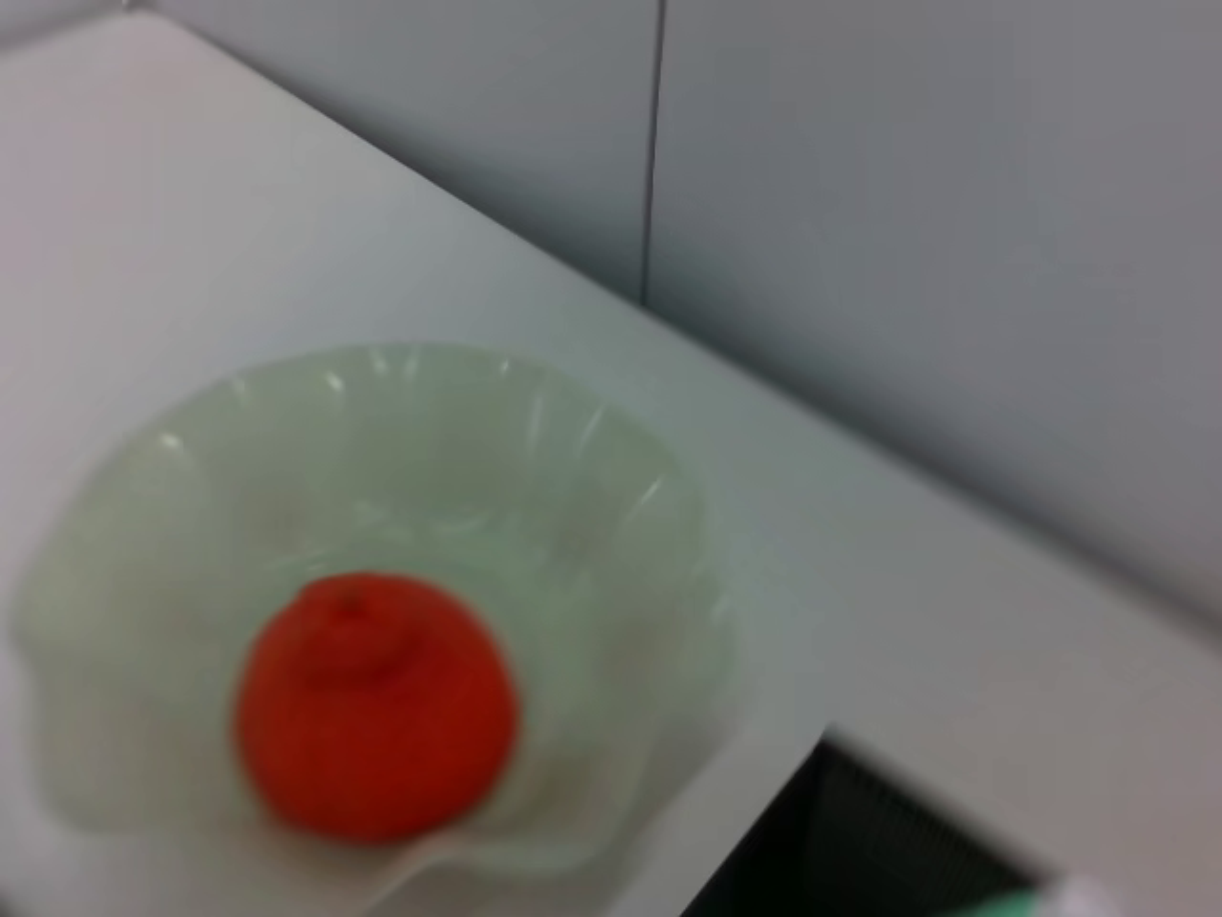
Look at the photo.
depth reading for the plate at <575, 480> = 422 millimetres
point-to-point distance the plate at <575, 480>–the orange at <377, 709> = 125 millimetres
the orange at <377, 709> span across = 83 millimetres
